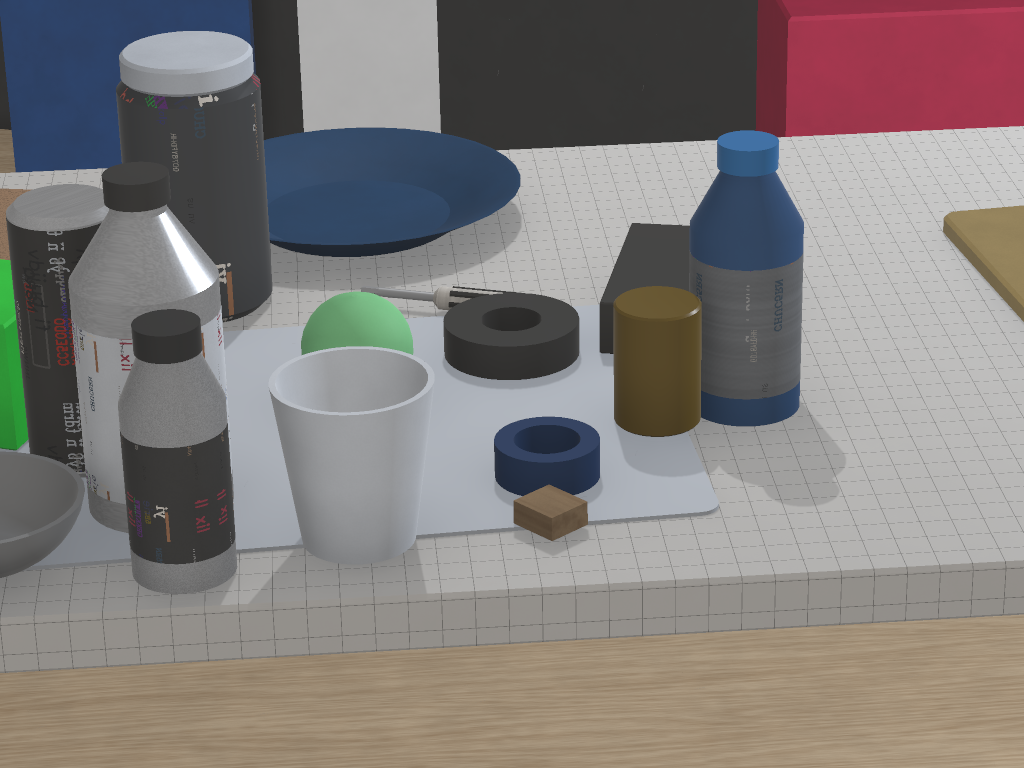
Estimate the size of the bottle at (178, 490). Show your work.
Actual size ≈ 12.7 cm
Edges: (164, 309), (186, 593)
Apparent size = √((186 − 164)² + (593 − 309)²) = 285 px
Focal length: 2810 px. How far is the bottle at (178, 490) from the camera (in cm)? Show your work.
Depth = focal length × actual size ÷ apparent size = 2810 × 12.7 ÷ 285 = 125.2 cm
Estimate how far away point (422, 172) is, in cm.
171.4
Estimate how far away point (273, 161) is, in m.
1.72
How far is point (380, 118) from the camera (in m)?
3.97
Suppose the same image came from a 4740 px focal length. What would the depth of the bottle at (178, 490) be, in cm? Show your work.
Depth = focal length × actual size ÷ apparent size = 4740 × 12.7 ÷ 285 = 211.2 cm
